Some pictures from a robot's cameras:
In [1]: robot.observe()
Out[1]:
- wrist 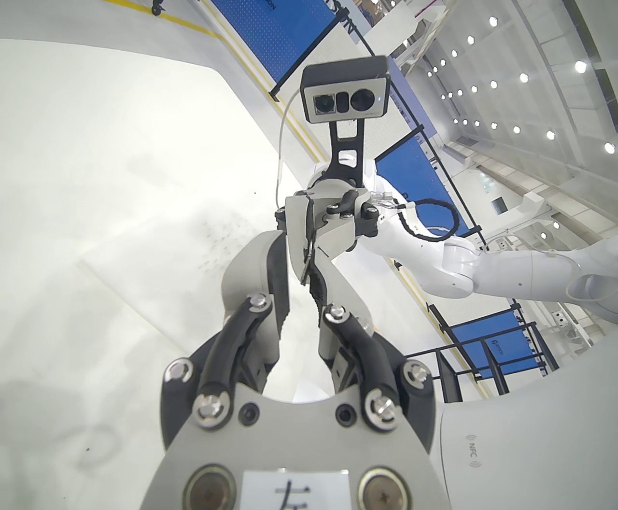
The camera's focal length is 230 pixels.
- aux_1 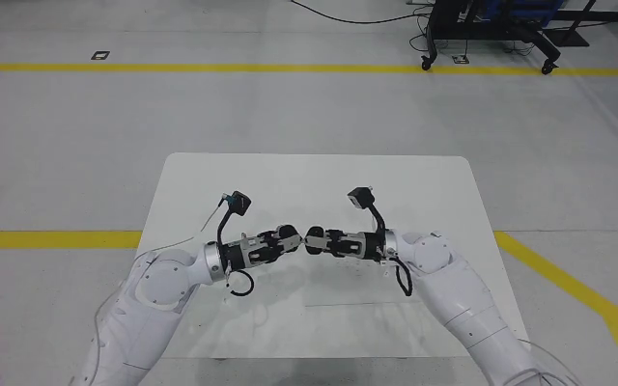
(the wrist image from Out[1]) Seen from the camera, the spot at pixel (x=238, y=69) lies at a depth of 233.8 cm.
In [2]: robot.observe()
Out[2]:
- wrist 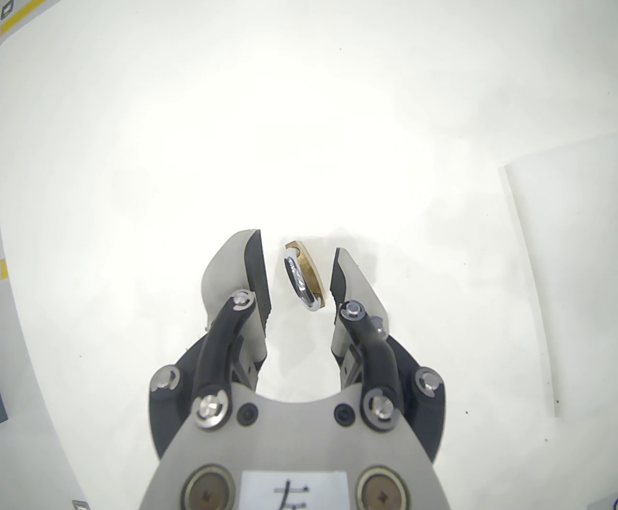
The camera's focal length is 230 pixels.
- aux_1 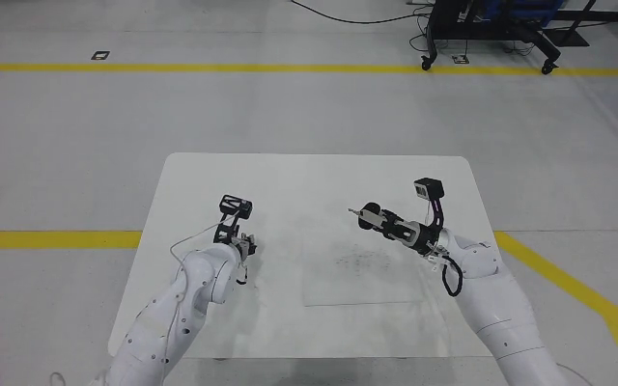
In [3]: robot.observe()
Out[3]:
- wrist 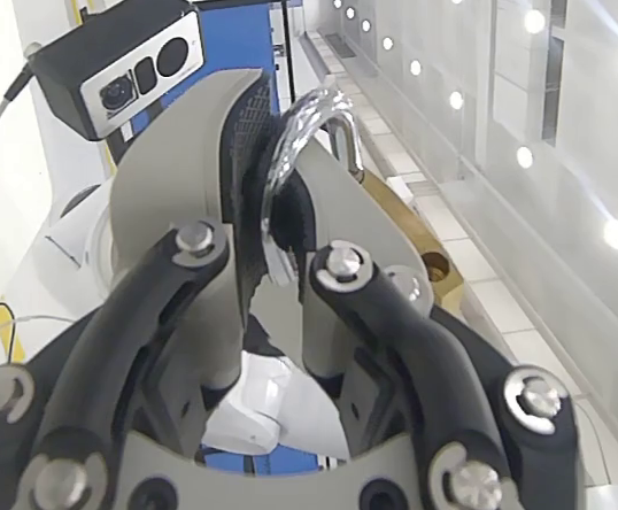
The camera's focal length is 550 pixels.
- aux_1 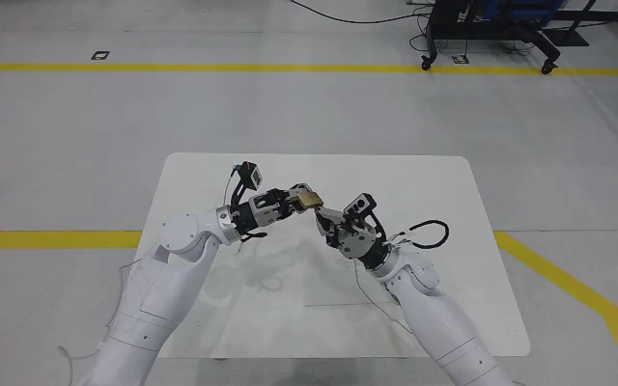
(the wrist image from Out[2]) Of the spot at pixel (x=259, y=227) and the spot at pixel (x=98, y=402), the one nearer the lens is the spot at pixel (x=259, y=227).
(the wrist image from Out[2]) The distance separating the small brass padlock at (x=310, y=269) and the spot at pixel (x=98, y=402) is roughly 25.0 cm.
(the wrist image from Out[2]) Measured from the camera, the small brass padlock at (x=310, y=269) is 14.2 cm away.
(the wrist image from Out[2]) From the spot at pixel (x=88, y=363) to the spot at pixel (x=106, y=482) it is 13.6 cm.
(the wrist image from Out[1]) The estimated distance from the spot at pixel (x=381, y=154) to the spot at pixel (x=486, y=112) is 511.7 cm.
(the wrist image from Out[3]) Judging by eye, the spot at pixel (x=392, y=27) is 864.4 cm from the camera.
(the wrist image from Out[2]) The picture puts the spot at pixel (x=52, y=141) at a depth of 20.2 cm.
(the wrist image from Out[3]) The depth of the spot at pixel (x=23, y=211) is 58.5 cm.
